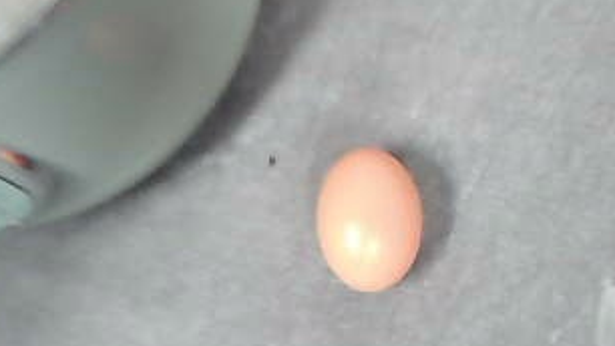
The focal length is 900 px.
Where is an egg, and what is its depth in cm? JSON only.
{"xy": [372, 218], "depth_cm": 35.2}
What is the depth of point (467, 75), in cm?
39.9
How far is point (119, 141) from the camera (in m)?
0.372
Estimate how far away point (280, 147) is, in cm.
41.5
